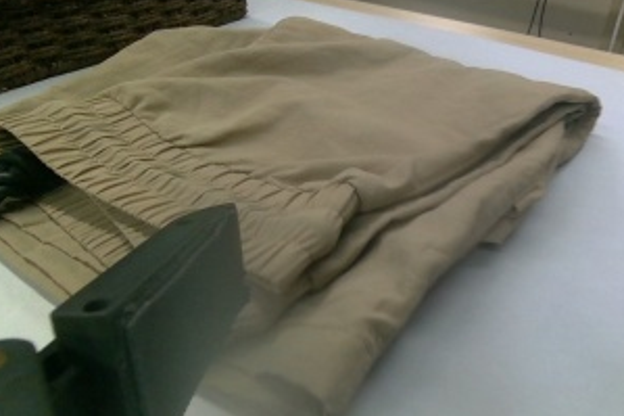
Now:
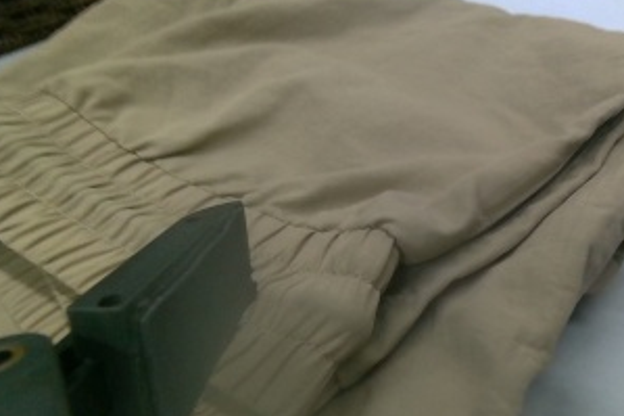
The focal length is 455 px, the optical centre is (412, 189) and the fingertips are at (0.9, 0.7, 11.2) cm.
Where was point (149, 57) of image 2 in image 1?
[184, 77]
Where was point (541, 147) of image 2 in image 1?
[460, 144]
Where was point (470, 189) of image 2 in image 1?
[409, 163]
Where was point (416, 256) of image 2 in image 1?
[369, 203]
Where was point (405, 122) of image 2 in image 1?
[376, 133]
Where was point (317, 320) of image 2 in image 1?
[300, 229]
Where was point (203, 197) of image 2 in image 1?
[222, 171]
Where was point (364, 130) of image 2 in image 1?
[342, 137]
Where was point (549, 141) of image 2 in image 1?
[467, 140]
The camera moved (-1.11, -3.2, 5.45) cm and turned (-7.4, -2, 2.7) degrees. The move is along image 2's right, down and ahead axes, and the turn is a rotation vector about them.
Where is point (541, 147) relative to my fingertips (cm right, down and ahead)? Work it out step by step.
Same point in image 1: (460, 144)
Lens distortion: small
Without the rotation = (460, 144) rotated by (7.4, 2, -2.7) degrees = (474, 81)
Shift in x = 474 − 541 = -67 px
Pixels from centre = 474 − 412 = 62 px
Depth = (focal length × move right − pixels from centre × move ahead) ÷ shift = (455 × (-1.11) − 62 × 5.45) ÷ (-67) = (-505.05 − 337.9) ÷ (-67) = -842.95 ÷ (-67) = 12.6 cm
Right of the camera = (x − centre x) × depth ÷ focal length = (541 − 412) × 12.6 ÷ 455 = 3.6 cm
Down from the camera = (y − centre y) × depth ÷ focal length = (147 − 189) × 12.6 ÷ 455 = -1.2 cm
From the fingertips = (right, down, depth) − fingertips = (3.6, -1.2, 12.6) − (0.9, 0.7, 11.2) = (2.7, -1.9, 1.4) cm
Would closing now pinch that exact spot? no
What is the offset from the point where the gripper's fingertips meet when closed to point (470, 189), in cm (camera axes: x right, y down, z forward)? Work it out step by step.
Same point in image 1: (409, 163)
Lens distortion: small
Without the rotation = (409, 163) rotated by (7.4, 2, -2.7) degrees = (422, 103)
Shift in y = 103 − 189 = -86 px
Pixels from centre = 103 − 189 = -86 px
Depth = (focal length × move down − pixels from centre × move ahead) ÷ shift = (455 × (-3.2) − (-86) × 5.45) ÷ (-86) = (-1456 − (-468.7)) ÷ (-86) = -987.3 ÷ (-86) = 11.5 cm
Right of the camera = (x − centre x) × depth ÷ focal length = (470 − 412) × 11.5 ÷ 455 = 1.5 cm
Down from the camera = (y − centre y) × depth ÷ focal length = (189 − 189) × 11.5 ÷ 455 = 0.0 cm
From the fingertips = (right, down, depth) − fingertips = (1.5, 0.0, 11.5) − (0.9, 0.7, 11.2) = (0.6, -0.7, 0.3) cm
Would closing now pinch that exact spot? yes
